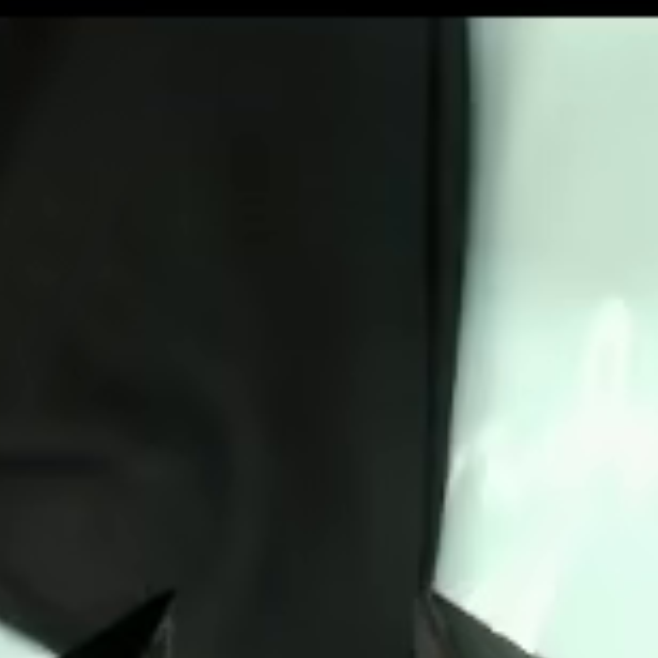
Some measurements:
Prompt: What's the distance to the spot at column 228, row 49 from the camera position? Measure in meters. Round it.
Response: 0.25 meters

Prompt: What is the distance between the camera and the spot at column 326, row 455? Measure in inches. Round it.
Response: 11 inches

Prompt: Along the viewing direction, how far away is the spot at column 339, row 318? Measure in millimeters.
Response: 256 millimeters

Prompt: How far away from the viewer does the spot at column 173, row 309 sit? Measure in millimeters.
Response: 288 millimeters

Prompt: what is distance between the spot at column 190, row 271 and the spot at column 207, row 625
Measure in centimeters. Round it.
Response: 13 centimeters

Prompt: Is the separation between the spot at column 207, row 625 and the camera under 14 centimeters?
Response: no

